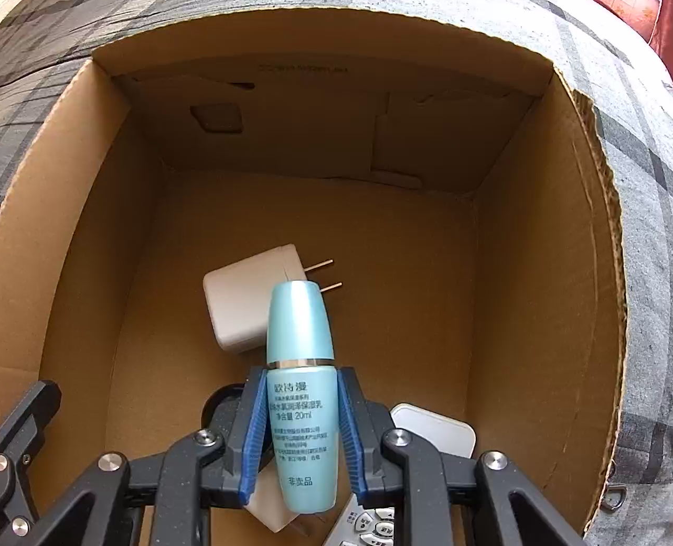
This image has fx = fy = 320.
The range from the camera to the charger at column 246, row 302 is 14.5 cm.
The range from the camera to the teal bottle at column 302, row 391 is 10.0 cm.
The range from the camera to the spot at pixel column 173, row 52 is 10.7 cm.
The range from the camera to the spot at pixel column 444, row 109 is 12.9 cm.
